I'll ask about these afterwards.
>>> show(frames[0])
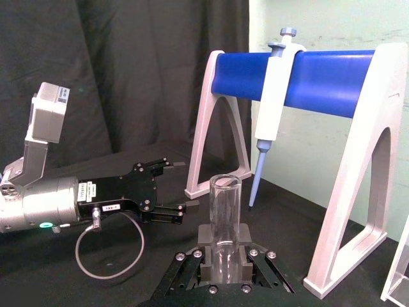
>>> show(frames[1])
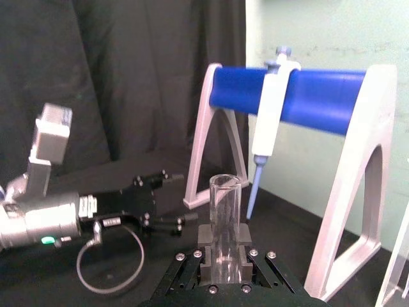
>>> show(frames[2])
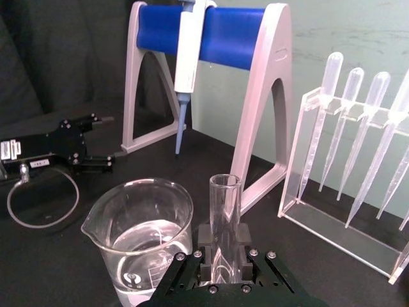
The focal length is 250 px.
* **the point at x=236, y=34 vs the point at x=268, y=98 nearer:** the point at x=236, y=34
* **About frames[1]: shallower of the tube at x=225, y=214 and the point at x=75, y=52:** the tube at x=225, y=214
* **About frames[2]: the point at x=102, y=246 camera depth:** 20 cm
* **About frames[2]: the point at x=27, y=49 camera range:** 62 cm
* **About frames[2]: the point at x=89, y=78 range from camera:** 75 cm
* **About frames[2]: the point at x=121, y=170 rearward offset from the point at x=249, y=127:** 17 cm
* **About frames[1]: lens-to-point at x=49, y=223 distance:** 29 cm
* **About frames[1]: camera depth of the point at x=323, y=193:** 82 cm
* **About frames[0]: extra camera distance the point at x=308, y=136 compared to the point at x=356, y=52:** 54 cm
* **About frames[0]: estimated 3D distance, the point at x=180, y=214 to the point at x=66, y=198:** 14 cm
